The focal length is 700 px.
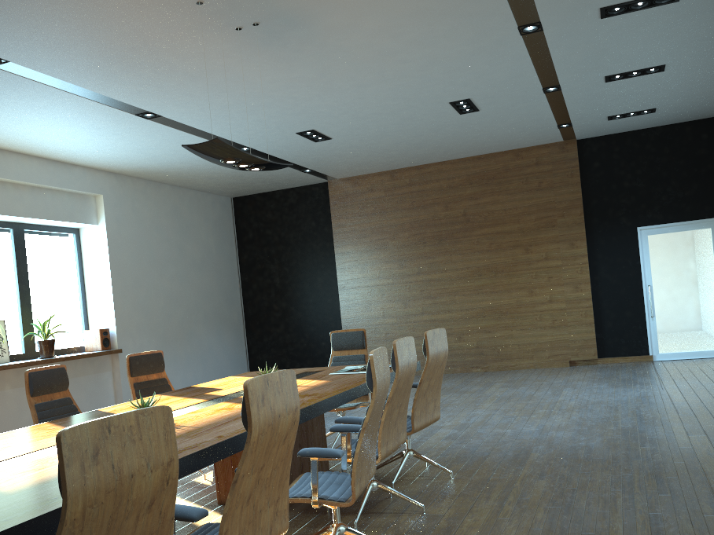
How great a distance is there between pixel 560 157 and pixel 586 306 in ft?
8.17

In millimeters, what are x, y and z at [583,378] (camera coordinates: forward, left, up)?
(9900, -3247, -1587)

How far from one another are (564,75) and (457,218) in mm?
4397

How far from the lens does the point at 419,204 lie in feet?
40.7

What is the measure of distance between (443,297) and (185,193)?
4.90 metres

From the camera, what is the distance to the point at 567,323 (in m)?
11.5

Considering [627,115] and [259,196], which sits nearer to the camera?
[627,115]

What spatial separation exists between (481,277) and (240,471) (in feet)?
32.2

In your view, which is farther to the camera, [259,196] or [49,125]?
[259,196]

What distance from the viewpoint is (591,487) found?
179 inches

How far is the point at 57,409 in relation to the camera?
5.21m

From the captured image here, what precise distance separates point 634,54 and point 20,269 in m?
8.02

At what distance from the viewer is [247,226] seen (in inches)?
541

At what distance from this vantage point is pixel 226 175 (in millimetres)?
11681

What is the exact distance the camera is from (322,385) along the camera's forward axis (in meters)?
5.06

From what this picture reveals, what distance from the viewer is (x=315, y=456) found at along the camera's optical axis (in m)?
3.30

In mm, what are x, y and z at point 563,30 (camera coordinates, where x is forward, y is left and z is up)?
(6600, -1916, 2198)

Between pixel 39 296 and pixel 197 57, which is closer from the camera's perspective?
pixel 197 57

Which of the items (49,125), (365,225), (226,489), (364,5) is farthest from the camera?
(365,225)

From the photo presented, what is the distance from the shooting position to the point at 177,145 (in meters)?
9.41

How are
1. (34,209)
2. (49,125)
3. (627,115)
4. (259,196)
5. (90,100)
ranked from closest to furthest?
(90,100)
(49,125)
(34,209)
(627,115)
(259,196)

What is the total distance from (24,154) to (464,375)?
24.1 ft

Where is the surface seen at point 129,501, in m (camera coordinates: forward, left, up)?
(1.89, 0.63, -0.65)
